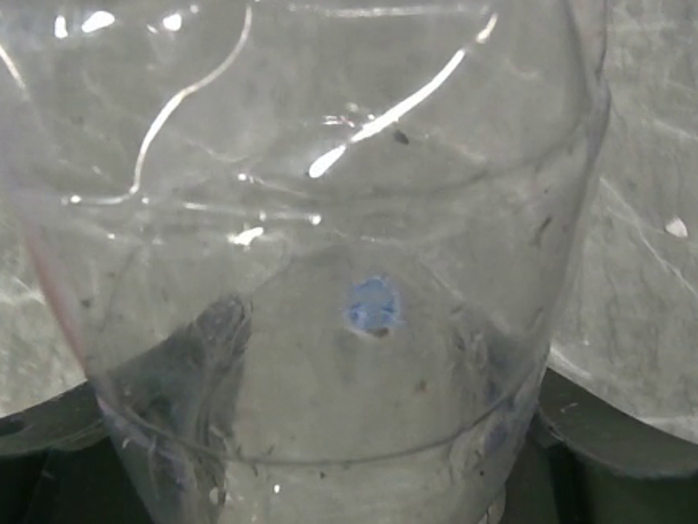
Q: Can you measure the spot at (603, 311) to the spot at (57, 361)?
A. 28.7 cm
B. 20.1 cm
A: A
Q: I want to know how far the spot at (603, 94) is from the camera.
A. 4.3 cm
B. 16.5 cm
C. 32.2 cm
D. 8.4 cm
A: C
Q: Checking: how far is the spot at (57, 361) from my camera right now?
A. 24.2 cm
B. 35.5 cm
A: B
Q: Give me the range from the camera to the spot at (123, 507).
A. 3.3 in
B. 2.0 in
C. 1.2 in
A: A
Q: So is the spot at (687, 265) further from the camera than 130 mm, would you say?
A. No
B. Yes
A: B
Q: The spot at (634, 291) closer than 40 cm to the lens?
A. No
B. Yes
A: B
